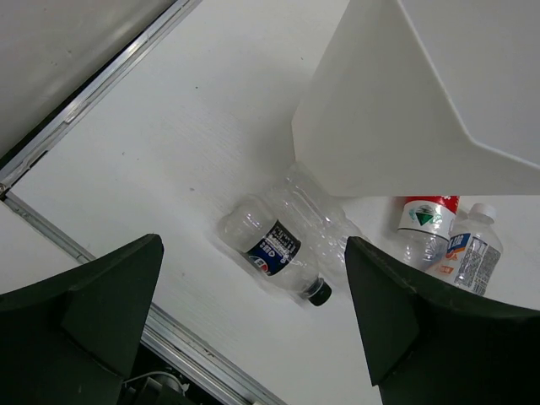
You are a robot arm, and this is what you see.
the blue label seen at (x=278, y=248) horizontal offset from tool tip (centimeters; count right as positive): 2.1
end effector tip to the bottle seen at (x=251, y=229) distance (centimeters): 21.6
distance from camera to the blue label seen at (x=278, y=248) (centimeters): 36.7
